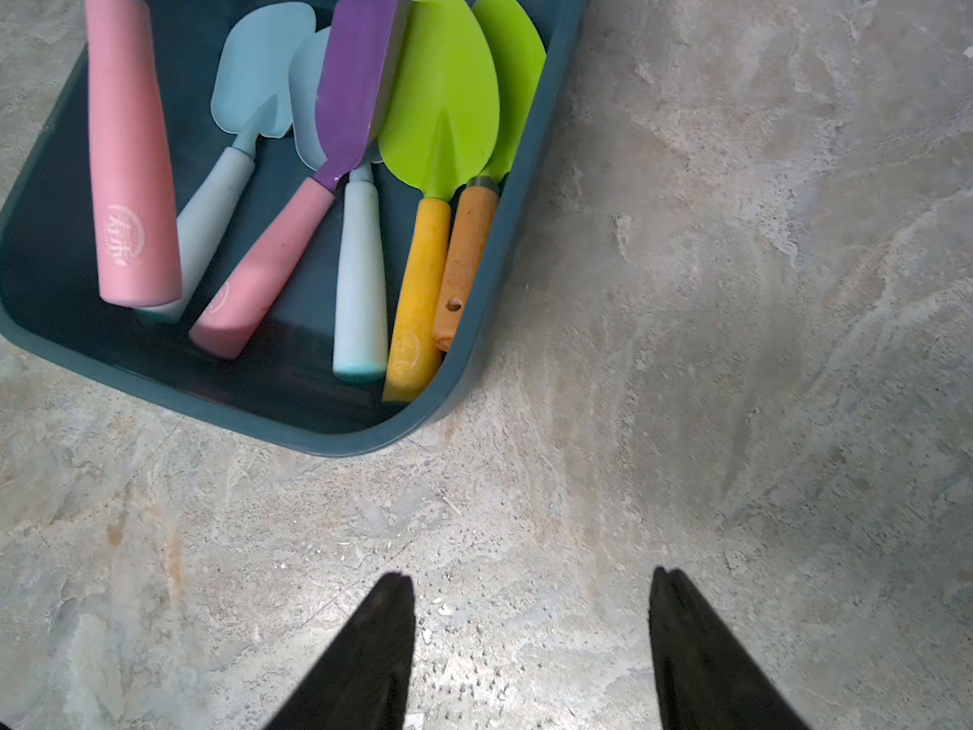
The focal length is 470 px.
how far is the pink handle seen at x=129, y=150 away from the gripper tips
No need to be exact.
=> ~8 in
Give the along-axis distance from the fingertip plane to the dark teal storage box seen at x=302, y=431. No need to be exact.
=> ~3 in
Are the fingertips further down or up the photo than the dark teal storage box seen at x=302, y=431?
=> down
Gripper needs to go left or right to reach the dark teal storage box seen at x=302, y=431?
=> left
